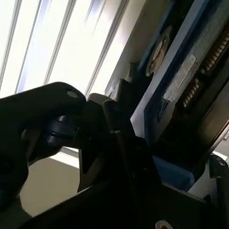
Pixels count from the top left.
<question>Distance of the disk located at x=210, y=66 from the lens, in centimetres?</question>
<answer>roughly 8.1 centimetres</answer>
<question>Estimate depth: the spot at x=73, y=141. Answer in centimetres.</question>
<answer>roughly 10.1 centimetres</answer>
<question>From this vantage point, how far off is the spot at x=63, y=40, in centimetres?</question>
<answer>roughly 23.0 centimetres</answer>
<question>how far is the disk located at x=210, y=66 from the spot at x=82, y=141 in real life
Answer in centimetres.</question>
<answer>roughly 5.7 centimetres</answer>
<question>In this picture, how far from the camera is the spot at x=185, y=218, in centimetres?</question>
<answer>roughly 7.3 centimetres</answer>
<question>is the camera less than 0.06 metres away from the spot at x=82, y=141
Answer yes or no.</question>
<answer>no</answer>
